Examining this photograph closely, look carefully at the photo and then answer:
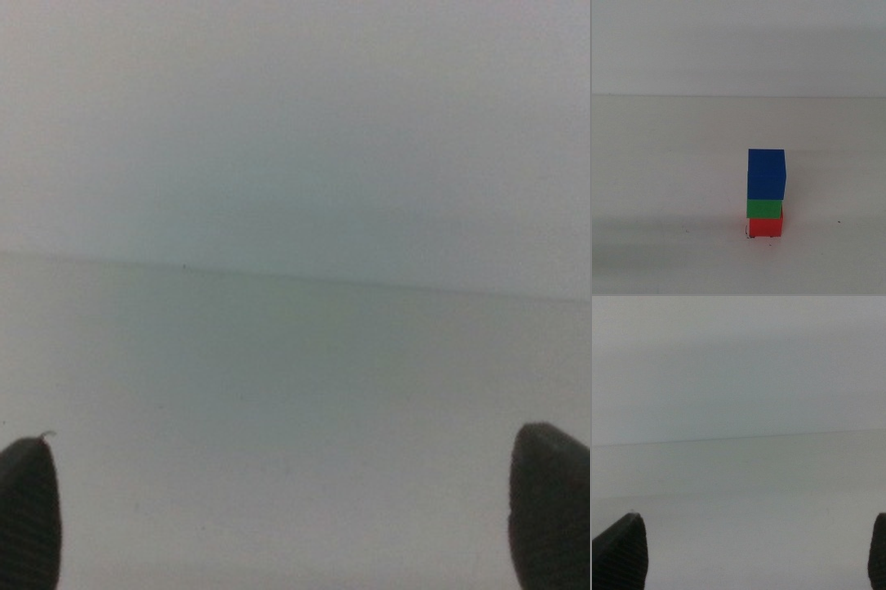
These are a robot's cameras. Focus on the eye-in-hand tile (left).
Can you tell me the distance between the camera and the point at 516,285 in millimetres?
675

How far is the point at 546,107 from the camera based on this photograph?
603 millimetres

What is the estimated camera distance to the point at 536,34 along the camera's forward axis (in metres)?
0.578

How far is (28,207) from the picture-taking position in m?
0.610

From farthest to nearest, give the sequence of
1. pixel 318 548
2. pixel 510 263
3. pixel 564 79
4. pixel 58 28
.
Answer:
pixel 510 263
pixel 564 79
pixel 58 28
pixel 318 548

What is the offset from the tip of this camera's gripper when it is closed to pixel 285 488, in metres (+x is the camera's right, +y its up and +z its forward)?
(-0.003, -0.076, 0.290)

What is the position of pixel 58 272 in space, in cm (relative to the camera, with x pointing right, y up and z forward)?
(-19.7, 1.8, 61.0)

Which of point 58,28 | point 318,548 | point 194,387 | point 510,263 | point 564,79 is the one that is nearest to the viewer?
point 318,548

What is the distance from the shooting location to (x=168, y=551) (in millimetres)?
360

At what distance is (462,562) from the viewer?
0.378 m

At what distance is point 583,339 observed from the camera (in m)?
0.614

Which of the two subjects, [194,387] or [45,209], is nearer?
[194,387]

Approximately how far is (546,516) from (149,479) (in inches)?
12.77

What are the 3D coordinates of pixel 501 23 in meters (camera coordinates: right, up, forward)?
(0.156, 0.205, 0.572)

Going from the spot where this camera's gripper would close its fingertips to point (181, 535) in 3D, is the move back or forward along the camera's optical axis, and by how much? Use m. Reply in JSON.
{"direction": "forward", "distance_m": 0.250}

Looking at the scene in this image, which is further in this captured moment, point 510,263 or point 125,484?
point 510,263

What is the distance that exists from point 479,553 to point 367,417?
118mm

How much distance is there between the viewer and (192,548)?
1.191 ft

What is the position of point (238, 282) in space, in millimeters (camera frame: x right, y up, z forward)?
(-48, 10, 630)

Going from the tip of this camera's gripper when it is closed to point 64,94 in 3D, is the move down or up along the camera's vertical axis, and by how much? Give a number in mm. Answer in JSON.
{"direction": "up", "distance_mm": 188}

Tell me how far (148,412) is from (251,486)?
0.088m

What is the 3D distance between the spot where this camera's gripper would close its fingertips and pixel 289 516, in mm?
285

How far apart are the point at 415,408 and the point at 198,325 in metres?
0.172

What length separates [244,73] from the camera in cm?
57.3

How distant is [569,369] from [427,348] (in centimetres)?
10.6

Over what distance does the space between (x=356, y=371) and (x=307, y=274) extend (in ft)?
0.491

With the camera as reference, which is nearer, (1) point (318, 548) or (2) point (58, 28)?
(1) point (318, 548)
